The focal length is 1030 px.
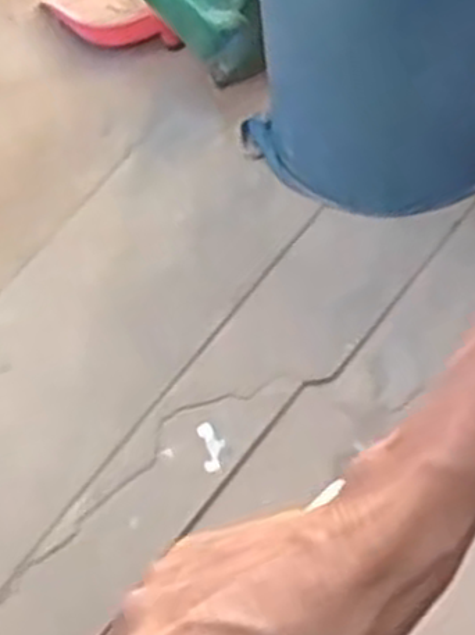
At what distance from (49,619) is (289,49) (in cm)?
76.2

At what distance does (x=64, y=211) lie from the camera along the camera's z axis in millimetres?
1608

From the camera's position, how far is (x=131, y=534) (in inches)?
49.46

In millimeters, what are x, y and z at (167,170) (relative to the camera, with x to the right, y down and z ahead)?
(-105, -220, 1523)

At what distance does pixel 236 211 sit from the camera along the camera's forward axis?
149.8 cm

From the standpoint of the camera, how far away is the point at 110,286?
1.44 meters

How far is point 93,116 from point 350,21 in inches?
21.15

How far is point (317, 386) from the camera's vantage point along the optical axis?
134.5 centimetres

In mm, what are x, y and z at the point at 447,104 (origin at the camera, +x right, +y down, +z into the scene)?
(287, -289, 1384)

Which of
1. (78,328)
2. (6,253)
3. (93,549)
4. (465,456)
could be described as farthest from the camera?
(6,253)

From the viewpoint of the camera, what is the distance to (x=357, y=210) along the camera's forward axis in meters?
1.47

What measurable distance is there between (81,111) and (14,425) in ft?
1.86

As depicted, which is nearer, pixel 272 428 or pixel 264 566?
pixel 264 566

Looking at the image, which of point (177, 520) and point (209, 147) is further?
point (209, 147)

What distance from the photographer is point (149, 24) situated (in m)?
1.64

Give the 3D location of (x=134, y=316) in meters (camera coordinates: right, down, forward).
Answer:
(-0.143, -0.003, 1.426)

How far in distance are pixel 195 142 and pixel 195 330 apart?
1.026 ft

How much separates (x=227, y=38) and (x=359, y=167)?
268 mm

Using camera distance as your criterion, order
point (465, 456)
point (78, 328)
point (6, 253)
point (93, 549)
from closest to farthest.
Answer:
1. point (465, 456)
2. point (93, 549)
3. point (78, 328)
4. point (6, 253)

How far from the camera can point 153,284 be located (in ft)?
4.75

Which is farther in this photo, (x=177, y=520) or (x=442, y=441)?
(x=177, y=520)

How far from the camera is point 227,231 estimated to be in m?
1.48

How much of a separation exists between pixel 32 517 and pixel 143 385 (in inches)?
8.82
